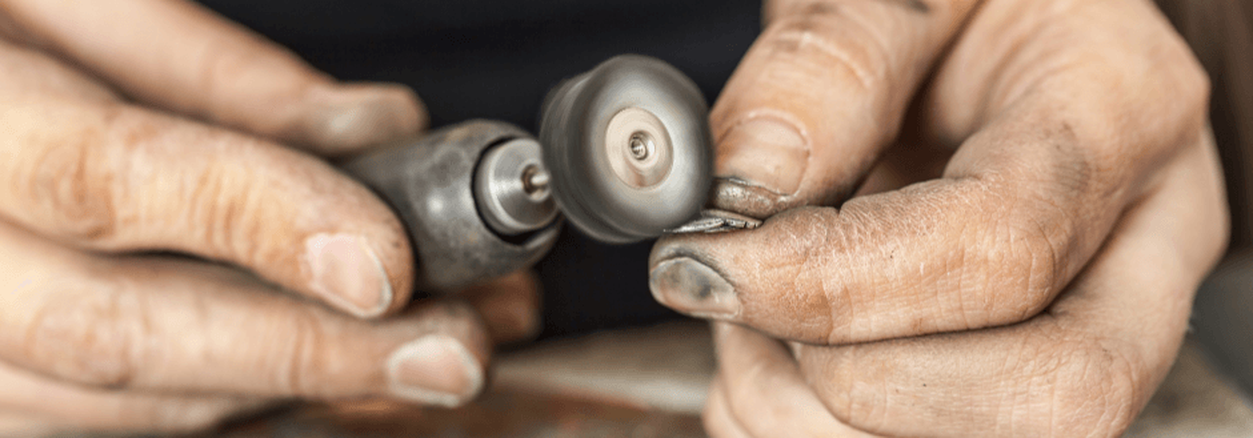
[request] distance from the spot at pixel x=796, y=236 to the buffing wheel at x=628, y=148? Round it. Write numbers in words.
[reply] Three centimetres
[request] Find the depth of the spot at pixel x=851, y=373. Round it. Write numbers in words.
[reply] Thirteen centimetres
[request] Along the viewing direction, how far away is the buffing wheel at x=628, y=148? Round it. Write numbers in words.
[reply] Twelve centimetres
